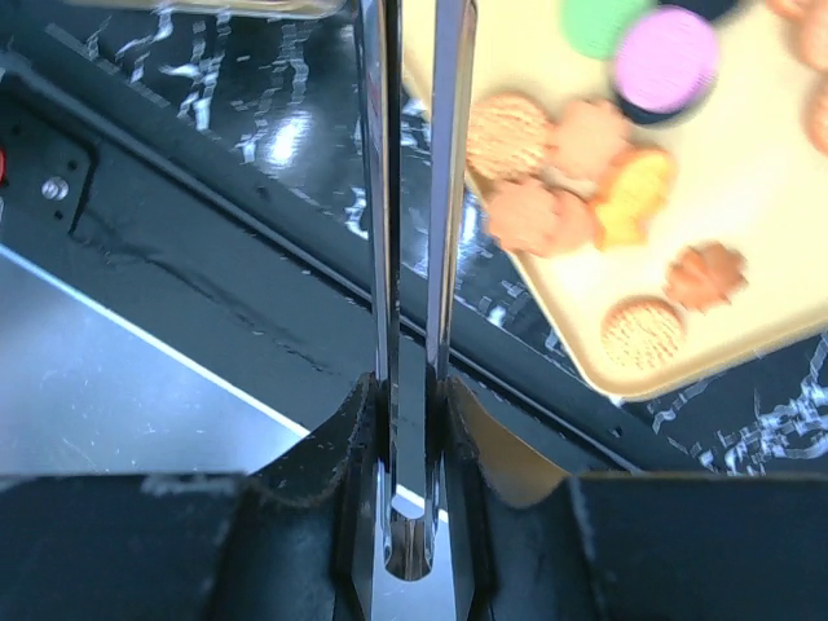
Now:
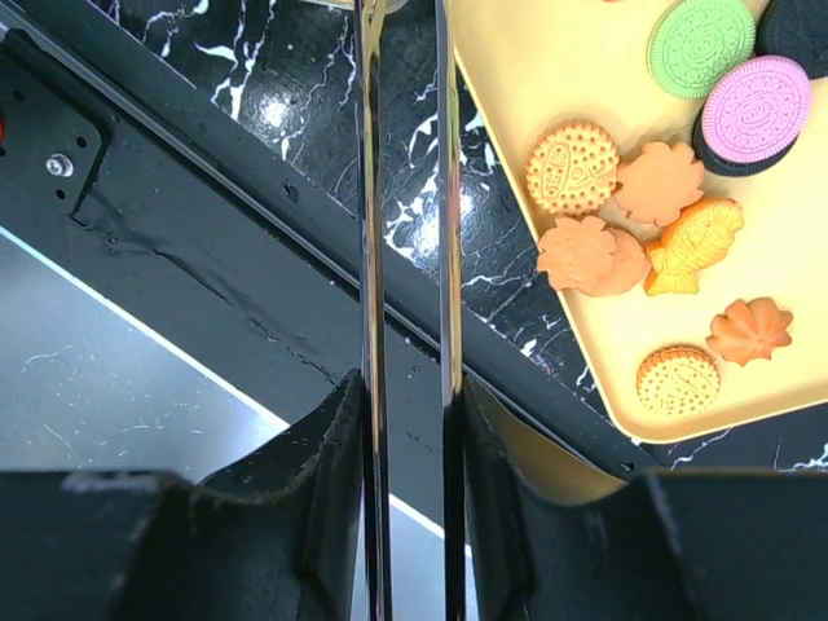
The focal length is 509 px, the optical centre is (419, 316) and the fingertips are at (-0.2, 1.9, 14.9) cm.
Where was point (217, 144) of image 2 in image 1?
[193, 156]
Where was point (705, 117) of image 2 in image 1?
[621, 71]
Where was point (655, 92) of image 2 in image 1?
[571, 56]
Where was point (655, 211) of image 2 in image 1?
[590, 168]
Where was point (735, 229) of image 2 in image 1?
[670, 178]
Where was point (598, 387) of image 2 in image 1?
[567, 350]
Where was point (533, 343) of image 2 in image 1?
[500, 312]
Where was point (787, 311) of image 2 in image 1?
[736, 253]
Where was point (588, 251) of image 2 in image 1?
[533, 213]
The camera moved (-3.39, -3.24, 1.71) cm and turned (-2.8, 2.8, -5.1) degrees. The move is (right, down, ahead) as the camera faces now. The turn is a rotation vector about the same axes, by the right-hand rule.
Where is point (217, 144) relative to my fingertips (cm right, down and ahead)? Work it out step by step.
In image 1: (193, 156)
Lens distortion: small
Without the rotation = (193, 156) rotated by (2.8, -2.8, 5.1) degrees = (175, 103)
Shift in x = 175 - 217 = -42 px
Pixels from centre = 175 - 419 = -244 px
Depth = (focal length · move right - pixels from centre · move ahead) / shift = (509 · (-3.39) - (-244) · 1.71) / (-42) = (-1725.51 - (-417.24)) / (-42) = -1308.27 / (-42) = 31.1 cm
Right of the camera = (x - centre x) · depth / focal length = (217 - 419) · 31.1 / 509 = -12.3 cm
Down from the camera = (y - centre y) · depth / focal length = (144 - 316) · 31.1 / 509 = -10.5 cm
Offset = (right, down, depth) - fingertips = (-12.3, -10.5, 31.1) - (-0.2, 1.9, 14.9) = (-12.1, -12.4, 16.2) cm
Would closing now pinch that exact spot? no
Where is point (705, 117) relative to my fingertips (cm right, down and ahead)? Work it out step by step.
In image 1: (621, 71)
Lens distortion: small
Without the rotation = (621, 71) rotated by (2.8, -2.8, 5.1) degrees = (619, 63)
Shift in x = 619 - 705 = -86 px
Pixels from centre = 619 - 419 = 200 px
Depth = (focal length · move right - pixels from centre · move ahead) / shift = (509 · (-3.39) - 200 · 1.71) / (-86) = (-1725.51 - 342) / (-86) = -2067.51 / (-86) = 24.0 cm
Right of the camera ≈ 13.7 cm
Down from the camera ≈ -9.6 cm
Offset = (right, down, depth) - fingertips = (13.7, -9.6, 24.0) - (-0.2, 1.9, 14.9) = (13.9, -11.5, 9.1) cm
Would closing now pinch that exact spot? no
